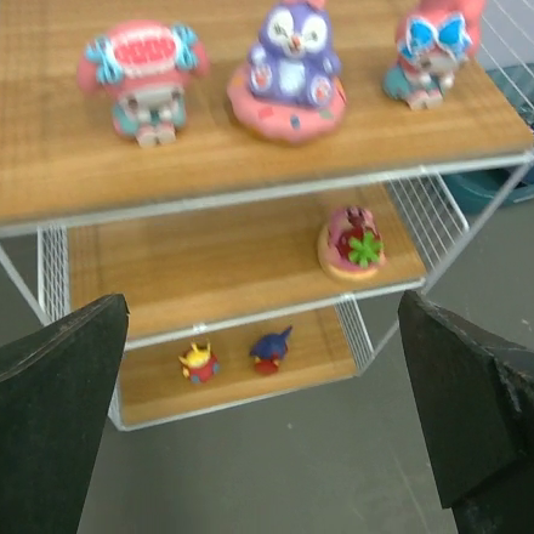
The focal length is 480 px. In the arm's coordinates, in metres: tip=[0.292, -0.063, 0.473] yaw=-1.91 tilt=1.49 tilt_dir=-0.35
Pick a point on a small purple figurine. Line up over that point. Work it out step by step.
Small purple figurine: at (271, 348)
Where the gripper would land: (233, 498)
Error right in the image ≈ 0.037 m
Error up in the image ≈ 0.147 m
Image right, in the arm's axes = (cos(yaw), sin(yaw)) = (cos(-1.91), sin(-1.91)) = (-0.333, -0.943)
Image up, in the arm's axes = (-sin(yaw), cos(yaw)) = (0.943, -0.333)
Move = error right * image right + error up * image up = 0.037 * (-0.333, -0.943) + 0.147 * (0.943, -0.333) = (0.126, -0.084) m
Target = tip + move = (0.292, -0.063) + (0.126, -0.084) = (0.418, -0.147) m
Length of the move = sqrt(0.126^2 + (-0.084)^2) = 0.151 m
Lined up already (within 0.02 m)? 0.151 >= 0.02, so no
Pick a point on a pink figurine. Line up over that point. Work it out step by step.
Pink figurine: at (438, 35)
Where the gripper would land: (233, 498)
Error right in the image ≈ 0.086 m
Error up in the image ≈ 0.144 m
Image right, in the arm's axes = (cos(yaw), sin(yaw)) = (cos(-1.91), sin(-1.91)) = (-0.333, -0.943)
Image up, in the arm's axes = (-sin(yaw), cos(yaw)) = (0.943, -0.333)
Move = error right * image right + error up * image up = 0.086 * (-0.333, -0.943) + 0.144 * (0.943, -0.333) = (0.107, -0.129) m
Target = tip + move = (0.292, -0.063) + (0.107, -0.129) = (0.399, -0.192) m
Length of the move = sqrt(0.107^2 + (-0.129)^2) = 0.168 m
Lined up already (within 0.02 m)? 0.168 >= 0.02, so no
